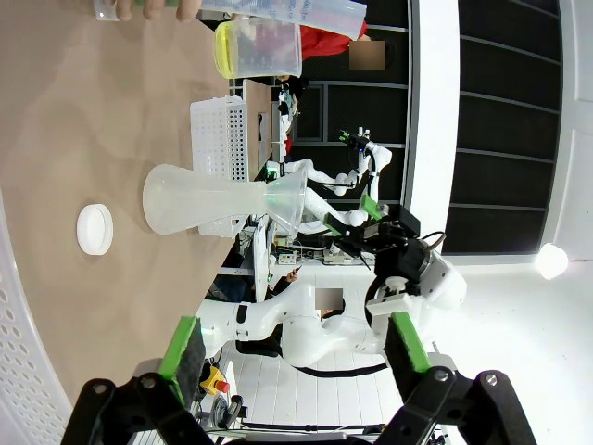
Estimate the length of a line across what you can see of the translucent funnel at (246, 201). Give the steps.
True span ≈ 22.0 cm
Edge pixels: (142, 198), (303, 204)
Span in the image = sqrt((303 - 142)^2 + (204 - 198)^2) = 161 px
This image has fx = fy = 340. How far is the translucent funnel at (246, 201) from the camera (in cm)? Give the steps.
Depth = focal length * true span / span in the image = 340 * 22.0 / 161 = 46.5 cm
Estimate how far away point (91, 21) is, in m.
0.258
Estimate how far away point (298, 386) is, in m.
3.023
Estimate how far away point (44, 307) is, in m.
0.229
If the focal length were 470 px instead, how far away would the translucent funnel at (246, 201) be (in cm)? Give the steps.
Depth = focal length * true span / span in the image = 470 * 22.0 / 161 = 64.2 cm
